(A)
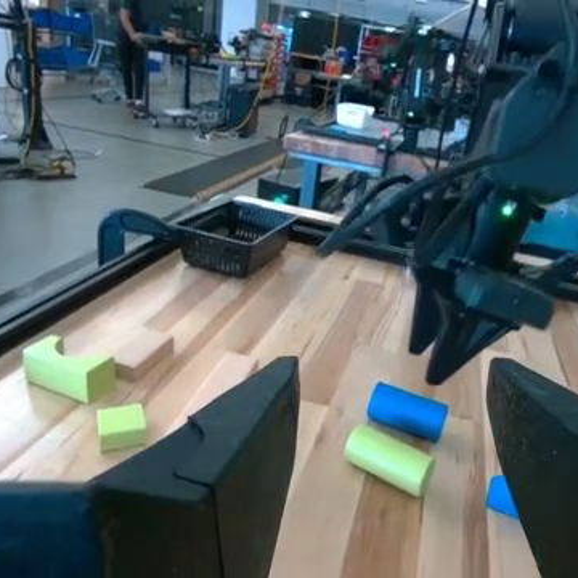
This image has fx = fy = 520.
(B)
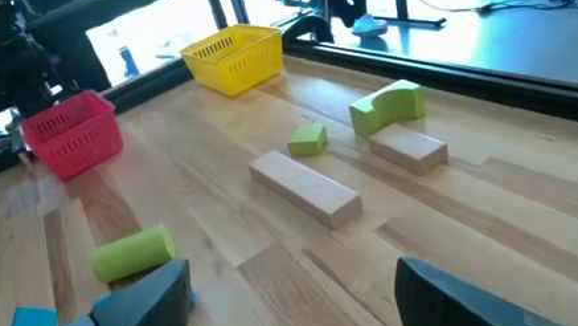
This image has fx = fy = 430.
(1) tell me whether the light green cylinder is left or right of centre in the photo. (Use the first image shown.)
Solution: Right.
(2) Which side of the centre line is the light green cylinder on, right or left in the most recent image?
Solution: Left.
